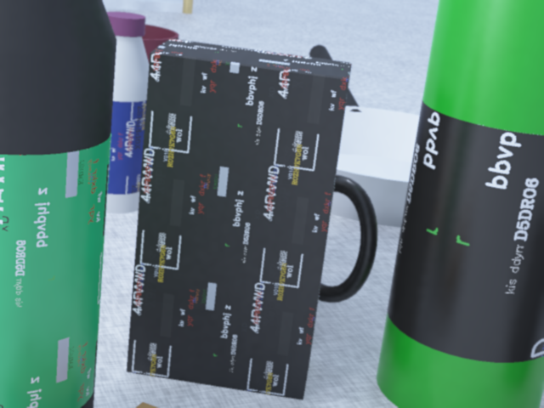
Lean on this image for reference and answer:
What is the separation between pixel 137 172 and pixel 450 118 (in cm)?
32.9

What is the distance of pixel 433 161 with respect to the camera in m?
0.468

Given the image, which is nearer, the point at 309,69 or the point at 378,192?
the point at 309,69

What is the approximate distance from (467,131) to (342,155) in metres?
0.490

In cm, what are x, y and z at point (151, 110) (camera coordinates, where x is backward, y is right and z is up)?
(-46.3, -5.7, 4.4)

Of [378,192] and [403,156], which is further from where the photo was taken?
[403,156]

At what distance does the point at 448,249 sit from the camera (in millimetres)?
469

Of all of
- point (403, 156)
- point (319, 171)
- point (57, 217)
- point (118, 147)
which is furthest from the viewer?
point (403, 156)

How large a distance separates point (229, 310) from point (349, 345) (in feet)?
0.347

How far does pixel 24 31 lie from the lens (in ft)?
1.084

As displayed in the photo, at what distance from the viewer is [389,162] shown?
93.6 centimetres

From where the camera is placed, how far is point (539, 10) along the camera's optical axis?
0.425 metres

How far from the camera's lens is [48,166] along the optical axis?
13.68 inches

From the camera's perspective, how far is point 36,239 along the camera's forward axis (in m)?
0.354

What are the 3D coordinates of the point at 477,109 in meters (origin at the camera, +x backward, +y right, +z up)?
(-0.446, 0.093, 0.043)

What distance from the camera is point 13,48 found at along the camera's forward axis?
0.329 metres

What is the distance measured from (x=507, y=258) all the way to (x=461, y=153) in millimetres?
54
